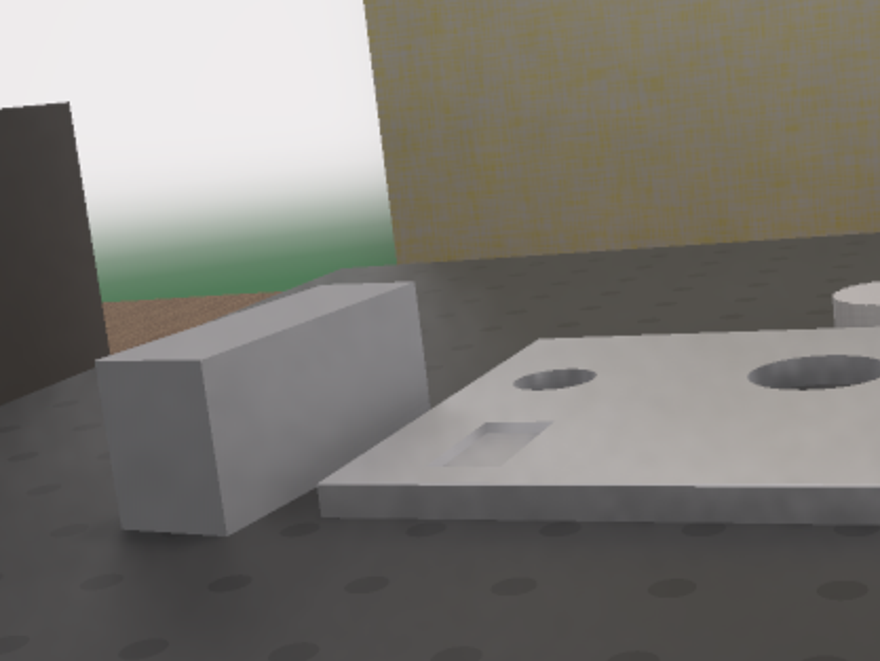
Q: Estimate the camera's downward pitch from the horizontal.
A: About 11 deg.
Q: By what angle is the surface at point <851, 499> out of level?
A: About 90 deg.
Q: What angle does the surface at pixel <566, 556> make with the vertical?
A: About 90 deg.
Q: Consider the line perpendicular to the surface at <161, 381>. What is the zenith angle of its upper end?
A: About 90 deg.
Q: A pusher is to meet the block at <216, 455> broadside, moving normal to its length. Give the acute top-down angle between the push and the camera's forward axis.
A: About 60 deg.
